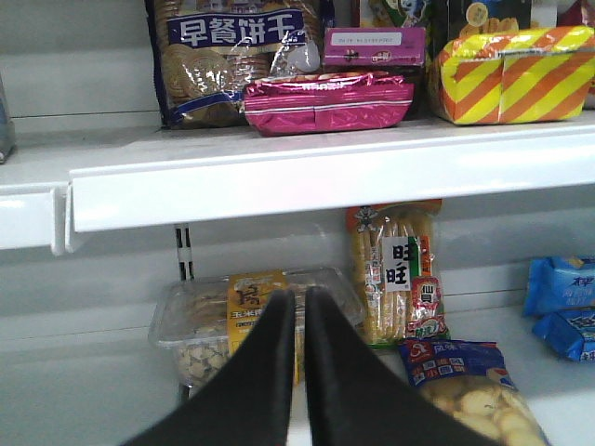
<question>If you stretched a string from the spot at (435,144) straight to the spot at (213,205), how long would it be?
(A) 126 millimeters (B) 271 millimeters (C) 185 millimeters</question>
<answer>(A)</answer>
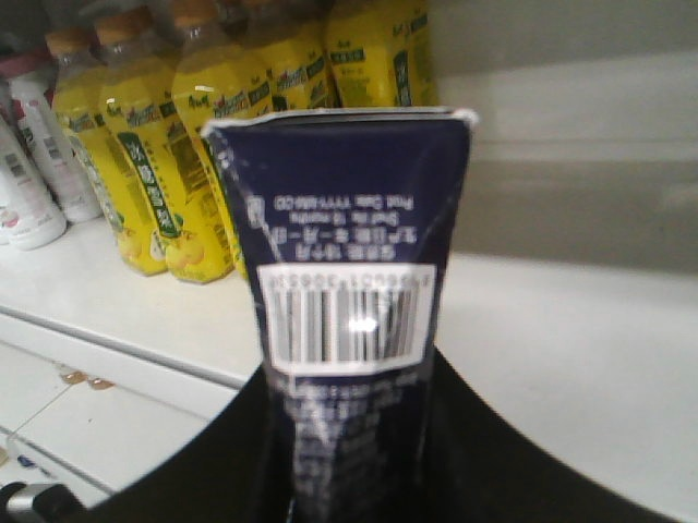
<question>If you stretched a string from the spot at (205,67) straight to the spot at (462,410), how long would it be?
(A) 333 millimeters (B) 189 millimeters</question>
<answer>(A)</answer>
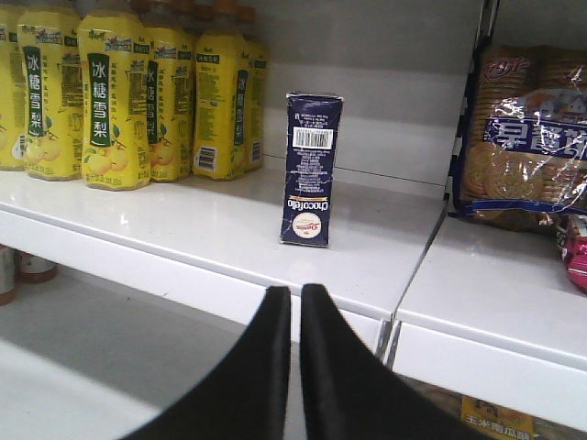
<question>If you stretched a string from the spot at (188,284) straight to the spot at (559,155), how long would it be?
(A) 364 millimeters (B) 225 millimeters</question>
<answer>(A)</answer>
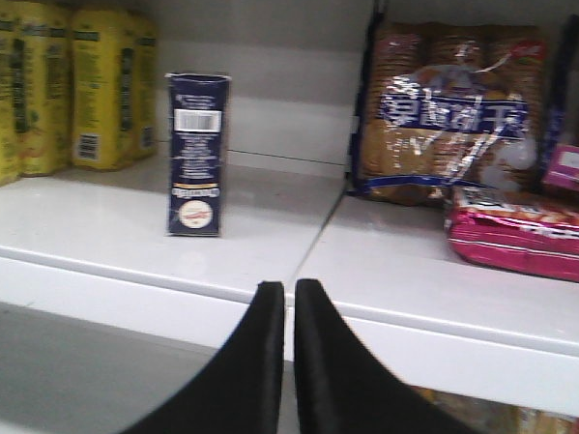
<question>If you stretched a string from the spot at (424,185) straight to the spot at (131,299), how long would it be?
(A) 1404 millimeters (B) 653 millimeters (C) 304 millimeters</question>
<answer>(C)</answer>
